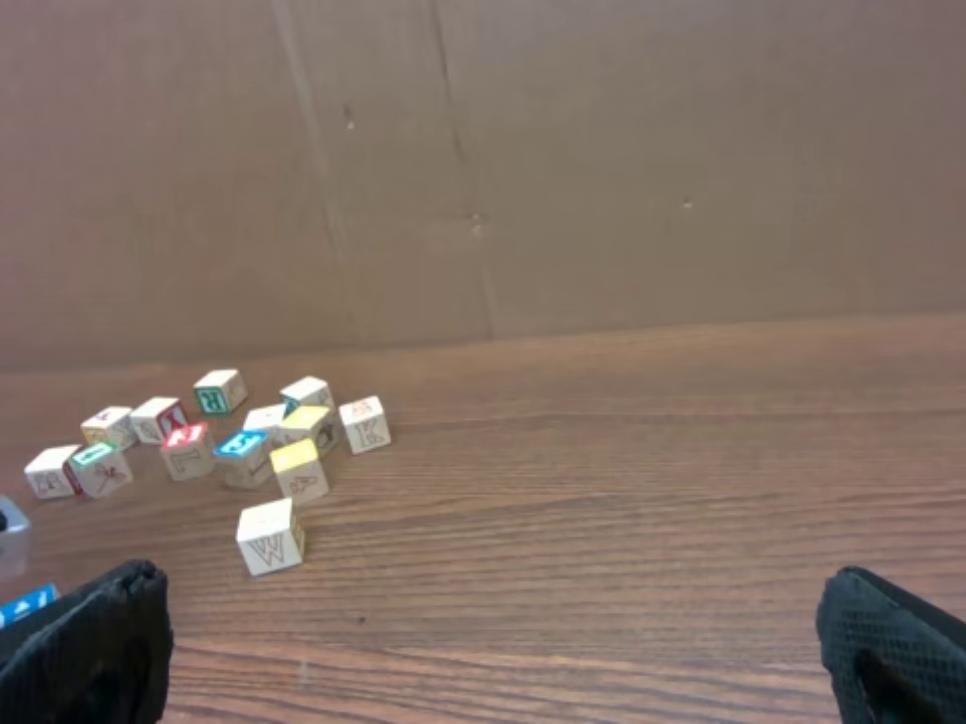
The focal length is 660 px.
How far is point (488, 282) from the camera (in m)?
0.64
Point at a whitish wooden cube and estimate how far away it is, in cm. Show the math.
Position in the image: (270, 533)
Opposite edges: (262, 506), (279, 570)
Size in the image = √((279 − 262)² + (570 − 506)²) = 66 px
Physical size ≈ 3.9 cm
Depth = focal length × physical size ÷ size in the image = 660 × 3.9 ÷ 66 = 39.0 cm
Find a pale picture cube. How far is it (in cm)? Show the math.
Position in the image: (361, 413)
Opposite edges: (358, 400), (371, 446)
Size in the image = √((371 − 358)² + (446 − 400)²) = 48 px
Physical size ≈ 3.7 cm
Depth = focal length × physical size ÷ size in the image = 660 × 3.7 ÷ 48 = 50.9 cm
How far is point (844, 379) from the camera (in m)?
0.49
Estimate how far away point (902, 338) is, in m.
0.53
